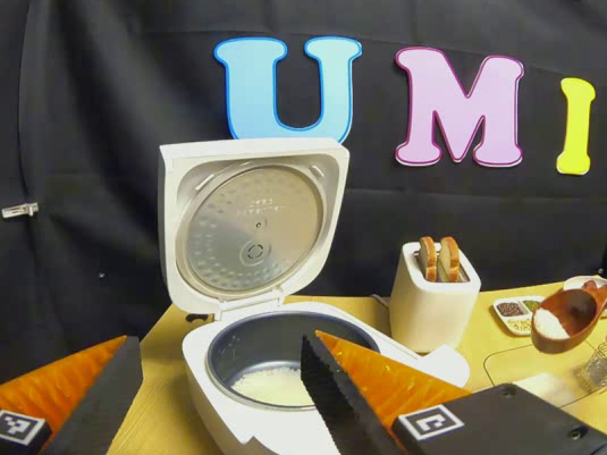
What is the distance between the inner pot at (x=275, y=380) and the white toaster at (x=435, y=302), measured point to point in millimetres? Around 284 mm
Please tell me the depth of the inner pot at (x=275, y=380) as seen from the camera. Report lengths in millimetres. Around 463 mm
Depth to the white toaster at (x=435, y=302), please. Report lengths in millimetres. Around 564 mm
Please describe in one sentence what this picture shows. A gripper with black and orange fingers is positioned before a table holding an open white rice cooker with rice inside and a white toaster with bread, while large colourful letters hang on a dark cloth behind them.
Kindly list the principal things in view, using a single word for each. Gripper, cooker, rice, toaster, bread, spoon, table, letters, cloth
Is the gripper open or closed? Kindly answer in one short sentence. The gripper is open.
